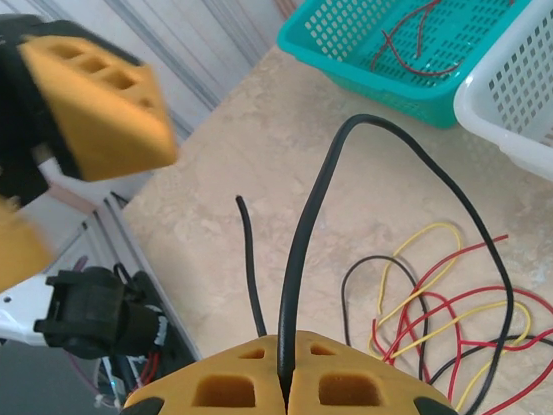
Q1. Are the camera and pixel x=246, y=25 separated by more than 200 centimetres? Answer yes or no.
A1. No.

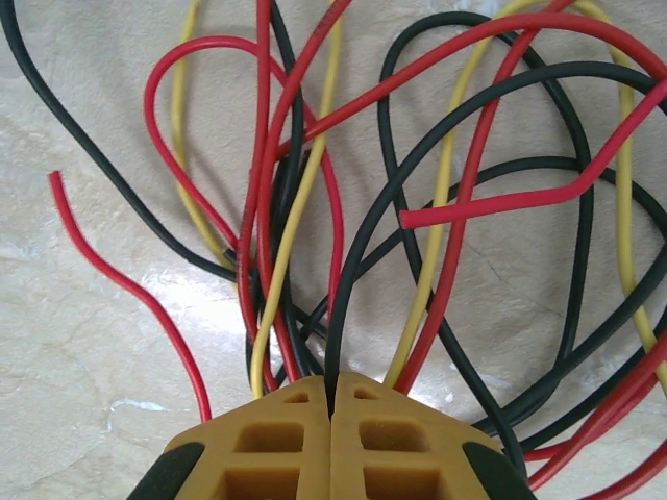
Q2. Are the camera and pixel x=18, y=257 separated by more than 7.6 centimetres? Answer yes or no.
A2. Yes.

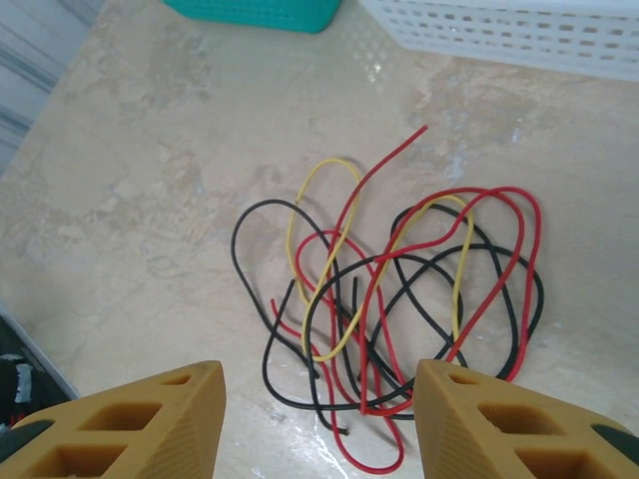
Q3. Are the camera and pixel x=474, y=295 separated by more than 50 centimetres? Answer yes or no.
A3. No.

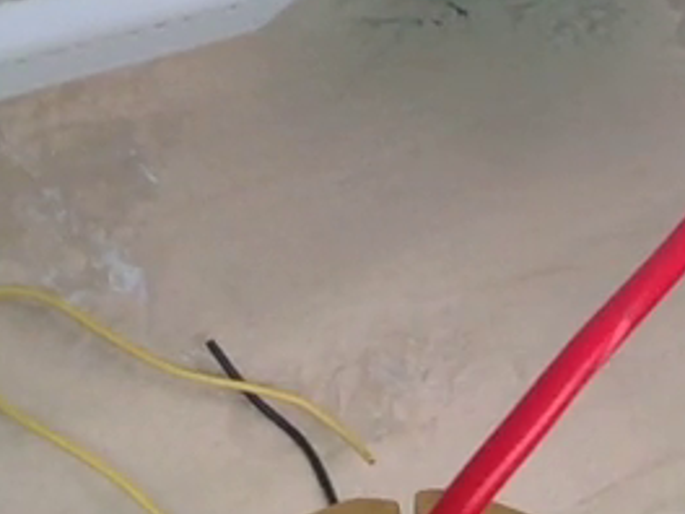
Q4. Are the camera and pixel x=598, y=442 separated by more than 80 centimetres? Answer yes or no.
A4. No.

